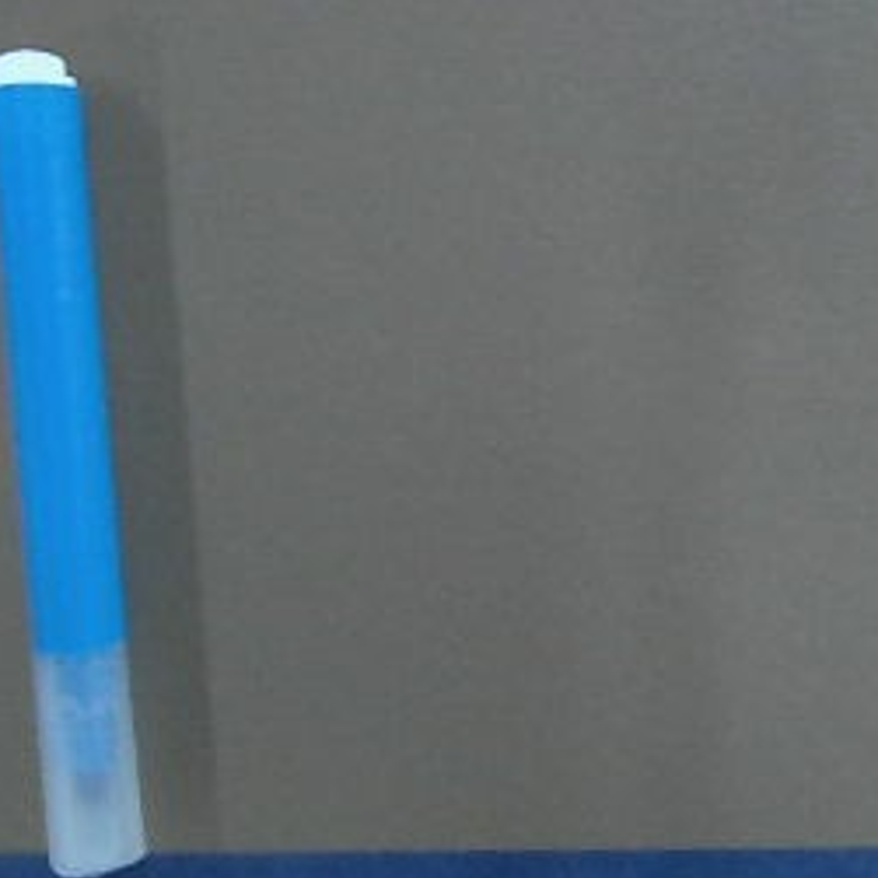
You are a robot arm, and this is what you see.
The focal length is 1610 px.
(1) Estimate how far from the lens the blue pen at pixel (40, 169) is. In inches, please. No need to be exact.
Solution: ~10 in.
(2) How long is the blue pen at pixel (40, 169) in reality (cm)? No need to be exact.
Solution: ~14 cm.
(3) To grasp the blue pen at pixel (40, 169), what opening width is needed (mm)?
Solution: ~15 mm.
